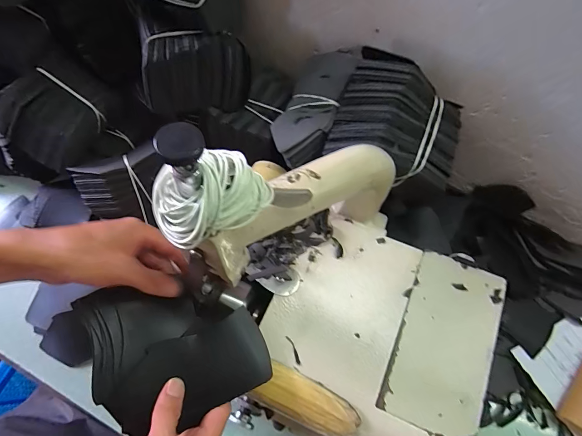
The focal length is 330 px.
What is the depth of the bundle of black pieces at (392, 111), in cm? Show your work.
Opposite edges: (337, 100), (456, 151)
Actual size ≈ 14.2 cm
Size in pixels = √((456 − 337)² + (151 − 100)²) = 129 px
Distance from the camera = focal length × actual size / size in pixels = 330 × 14.2 / 129 = 36.3 cm
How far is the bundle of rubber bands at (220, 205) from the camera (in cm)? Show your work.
Opposite edges: (155, 221), (259, 173)
Actual size ≈ 6.8 cm
Size in pixels = √((259 − 155)² + (221 − 173)²) = 115 px
Distance from the camera = focal length × actual size / size in pixels = 330 × 6.8 / 115 = 19.5 cm
